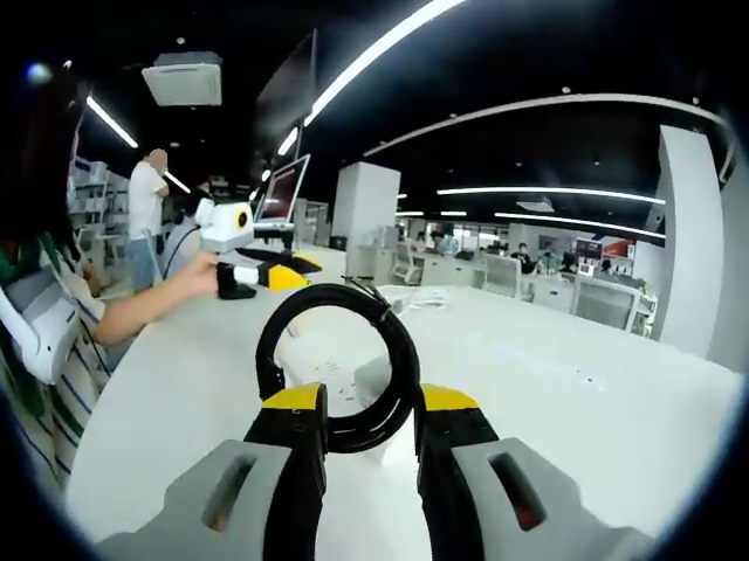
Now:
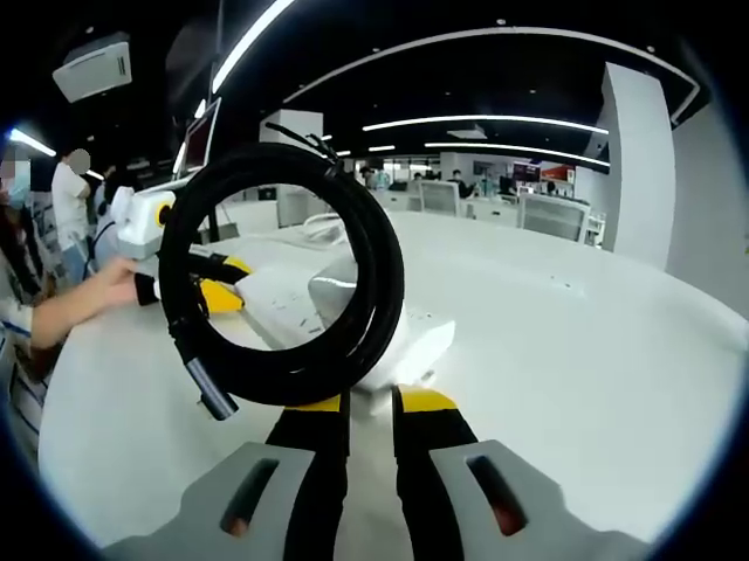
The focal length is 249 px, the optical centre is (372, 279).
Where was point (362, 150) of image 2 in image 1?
[434, 213]
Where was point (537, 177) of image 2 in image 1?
[599, 253]
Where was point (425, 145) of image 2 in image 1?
[495, 214]
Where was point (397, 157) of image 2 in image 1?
[467, 223]
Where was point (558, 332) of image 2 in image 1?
[562, 423]
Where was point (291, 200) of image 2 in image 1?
[360, 253]
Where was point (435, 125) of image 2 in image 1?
[506, 195]
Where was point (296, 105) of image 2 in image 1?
[376, 160]
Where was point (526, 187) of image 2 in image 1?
[587, 265]
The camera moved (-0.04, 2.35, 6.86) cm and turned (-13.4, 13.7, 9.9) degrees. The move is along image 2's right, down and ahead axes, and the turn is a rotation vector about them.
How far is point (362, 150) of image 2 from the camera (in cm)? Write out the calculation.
Same point in image 1: (434, 213)
Lens distortion: too large to triangulate
Depth ≈ 502.6 cm
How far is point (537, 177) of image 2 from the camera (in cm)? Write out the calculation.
Same point in image 1: (599, 253)
Lens distortion: too large to triangulate
Depth ≈ 389.3 cm
